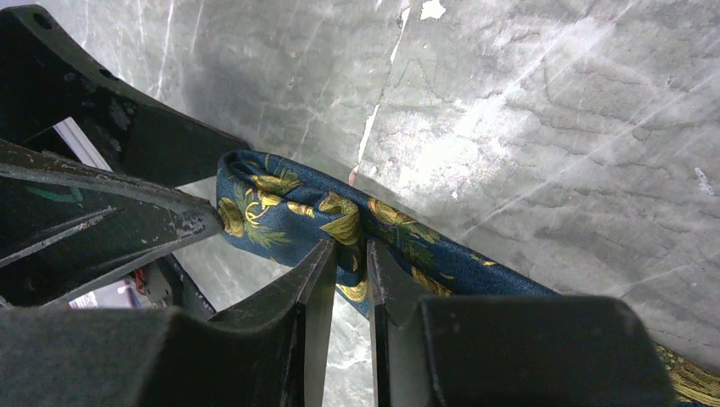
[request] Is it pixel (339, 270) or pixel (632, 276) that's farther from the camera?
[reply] pixel (339, 270)
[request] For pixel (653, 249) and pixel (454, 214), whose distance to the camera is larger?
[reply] pixel (454, 214)
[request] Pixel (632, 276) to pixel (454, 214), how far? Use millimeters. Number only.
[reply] 54
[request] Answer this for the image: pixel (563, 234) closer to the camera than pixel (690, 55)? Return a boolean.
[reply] false
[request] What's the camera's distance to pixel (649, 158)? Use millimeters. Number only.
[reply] 89
